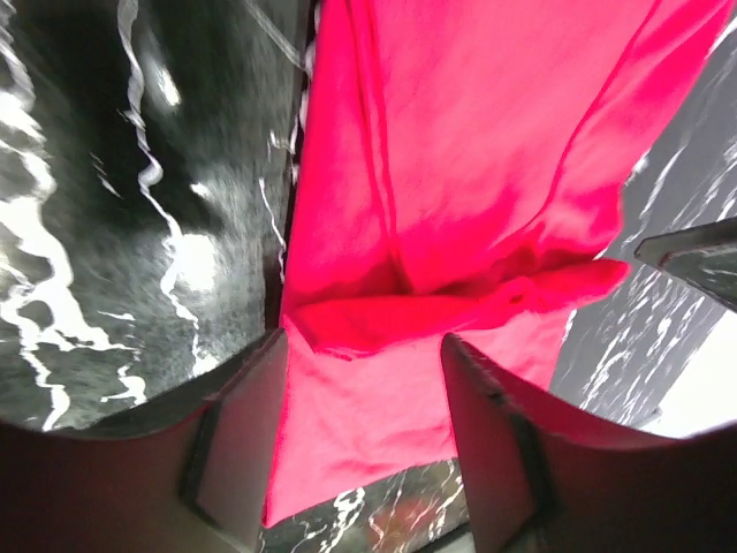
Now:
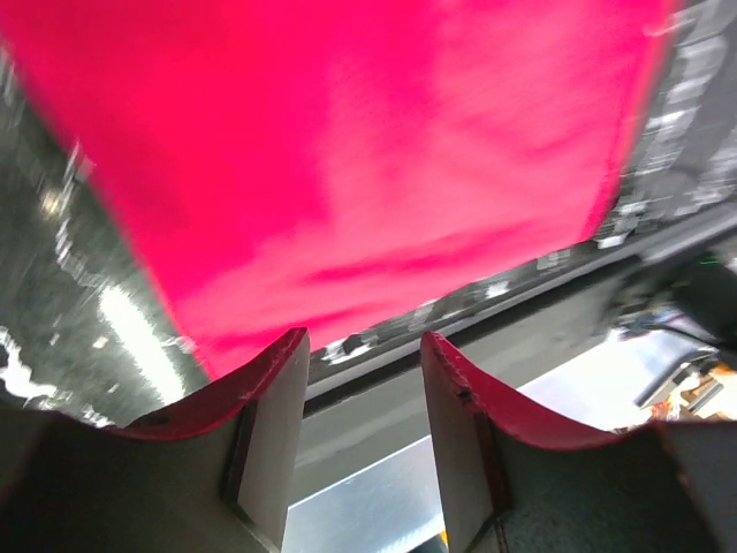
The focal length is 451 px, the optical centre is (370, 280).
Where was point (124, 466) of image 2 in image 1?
on the gripper
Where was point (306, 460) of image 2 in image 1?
out of view
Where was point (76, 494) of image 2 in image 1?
on the gripper
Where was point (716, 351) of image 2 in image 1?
out of view
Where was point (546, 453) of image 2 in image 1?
on the gripper
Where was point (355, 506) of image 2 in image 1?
out of view
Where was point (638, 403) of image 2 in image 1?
out of view
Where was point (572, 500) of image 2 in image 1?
on the gripper
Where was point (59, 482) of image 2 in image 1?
on the gripper
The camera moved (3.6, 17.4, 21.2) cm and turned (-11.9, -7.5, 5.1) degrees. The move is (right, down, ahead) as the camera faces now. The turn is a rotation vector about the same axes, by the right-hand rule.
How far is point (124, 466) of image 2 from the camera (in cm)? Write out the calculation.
Match in image 1: it moves with the camera, so can't triangulate
Depth: about 4.5 cm
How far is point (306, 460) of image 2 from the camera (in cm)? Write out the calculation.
Match in image 1: out of view, so can't triangulate
Depth: about 32.6 cm
